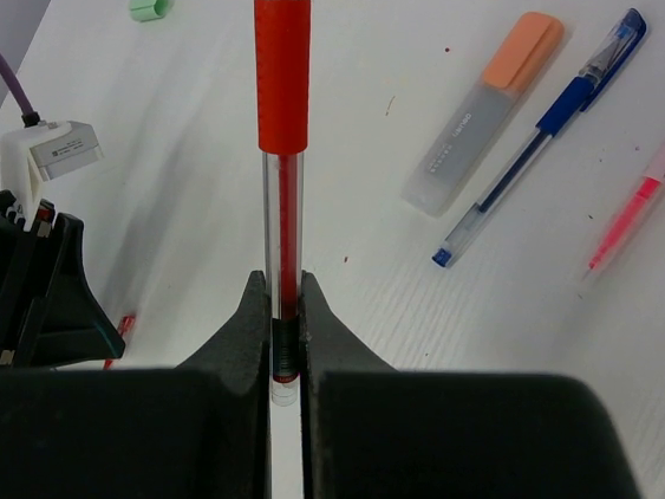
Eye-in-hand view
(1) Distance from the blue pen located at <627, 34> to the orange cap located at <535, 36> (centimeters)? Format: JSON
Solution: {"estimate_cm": 3.9}
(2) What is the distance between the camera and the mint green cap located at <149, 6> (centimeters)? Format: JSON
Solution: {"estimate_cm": 42.9}
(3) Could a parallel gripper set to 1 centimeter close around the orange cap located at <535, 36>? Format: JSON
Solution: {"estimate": false}
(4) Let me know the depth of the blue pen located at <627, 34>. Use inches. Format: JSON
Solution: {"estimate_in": 8.5}
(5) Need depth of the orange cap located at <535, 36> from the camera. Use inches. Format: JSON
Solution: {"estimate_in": 9.0}
